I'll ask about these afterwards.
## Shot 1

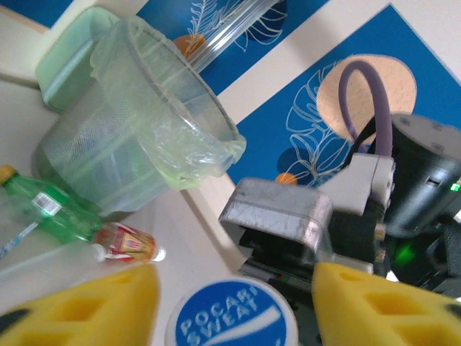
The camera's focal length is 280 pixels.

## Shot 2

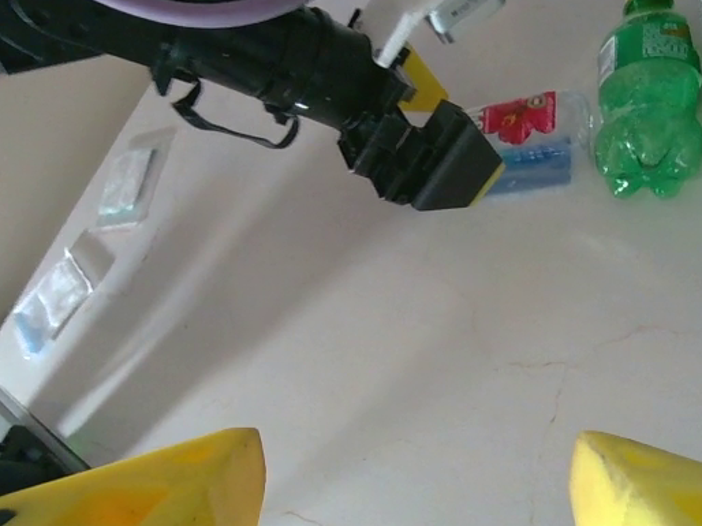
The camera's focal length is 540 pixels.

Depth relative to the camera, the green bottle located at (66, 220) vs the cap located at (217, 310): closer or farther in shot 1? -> farther
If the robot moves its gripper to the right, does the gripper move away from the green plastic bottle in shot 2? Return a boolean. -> false
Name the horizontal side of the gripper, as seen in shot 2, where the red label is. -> right
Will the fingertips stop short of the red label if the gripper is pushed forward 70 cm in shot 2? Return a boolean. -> false
